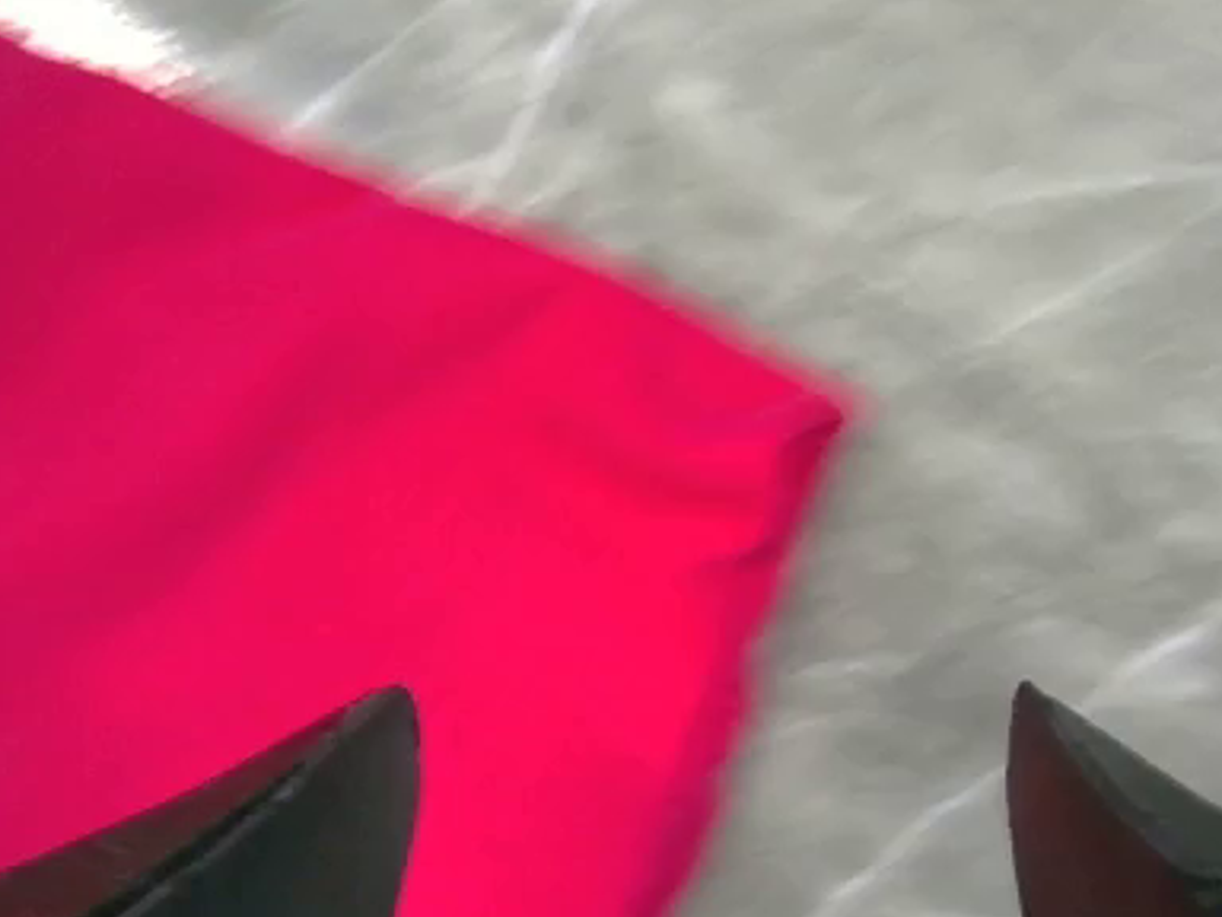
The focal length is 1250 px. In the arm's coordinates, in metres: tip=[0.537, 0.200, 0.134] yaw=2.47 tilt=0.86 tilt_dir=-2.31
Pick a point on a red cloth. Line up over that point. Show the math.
Red cloth: at (135, 437)
Spot straight below the gripper: (692, 644)
Offset right in the image ≈ -0.110 m
Offset up in the image ≈ 0.043 m
Image right, in the arm's axes = (cos(yaw), sin(yaw)) = (cos(2.47), sin(2.47)) = (-0.783, 0.622)
Image up, in the arm's axes = (-sin(yaw), cos(yaw)) = (-0.622, -0.783)
Move = offset right · image right + offset up · image up = -0.110 · (-0.783, 0.622) + 0.043 · (-0.622, -0.783) = (0.059, -0.102) m
Goal = tip + move = (0.537, 0.200) + (0.059, -0.102) = (0.596, 0.098) m
Distance to move = √(0.059² + (-0.102)²) = 0.118 m
Lined up before the move (within 0.02 m)? 0.118 ≥ 0.02, so no
